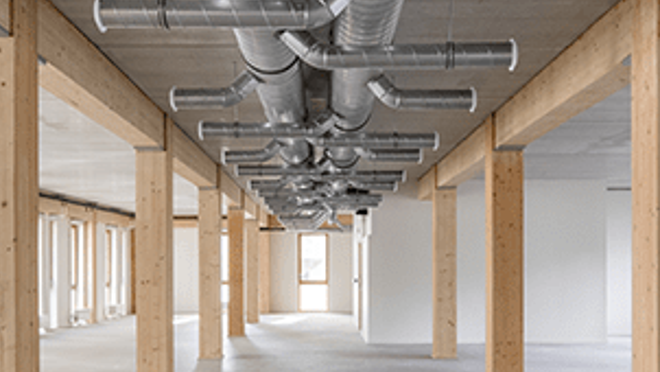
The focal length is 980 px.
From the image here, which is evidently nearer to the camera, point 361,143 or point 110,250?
point 361,143

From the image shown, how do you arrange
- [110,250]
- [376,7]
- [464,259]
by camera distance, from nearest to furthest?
1. [376,7]
2. [464,259]
3. [110,250]

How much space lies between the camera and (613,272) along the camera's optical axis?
828 inches

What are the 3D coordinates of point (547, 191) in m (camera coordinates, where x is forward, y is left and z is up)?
(18.41, -4.04, -0.09)

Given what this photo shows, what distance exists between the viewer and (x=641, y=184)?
573 cm

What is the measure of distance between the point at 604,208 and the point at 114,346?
9319 mm

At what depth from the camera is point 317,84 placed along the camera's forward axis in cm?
857

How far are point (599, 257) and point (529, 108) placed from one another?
1009 cm

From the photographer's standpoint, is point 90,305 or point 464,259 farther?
point 90,305

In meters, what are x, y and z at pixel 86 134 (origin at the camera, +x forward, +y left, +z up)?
(12.17, 3.03, 0.64)

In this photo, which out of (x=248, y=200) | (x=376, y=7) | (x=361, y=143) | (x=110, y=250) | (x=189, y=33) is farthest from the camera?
(x=110, y=250)

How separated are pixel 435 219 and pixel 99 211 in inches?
518

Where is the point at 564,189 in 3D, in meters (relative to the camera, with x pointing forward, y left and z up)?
(18.46, -4.37, -0.05)

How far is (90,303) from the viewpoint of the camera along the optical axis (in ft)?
84.0

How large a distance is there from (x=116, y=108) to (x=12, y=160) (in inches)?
115

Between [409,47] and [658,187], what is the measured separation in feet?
5.15

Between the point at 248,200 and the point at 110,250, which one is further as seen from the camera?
the point at 110,250

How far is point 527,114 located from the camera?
362 inches

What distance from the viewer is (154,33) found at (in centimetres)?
700

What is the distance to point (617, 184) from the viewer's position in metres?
20.3

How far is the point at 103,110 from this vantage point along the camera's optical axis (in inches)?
314

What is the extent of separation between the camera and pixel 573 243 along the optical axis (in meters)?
18.4

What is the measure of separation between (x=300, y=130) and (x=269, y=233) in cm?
2434
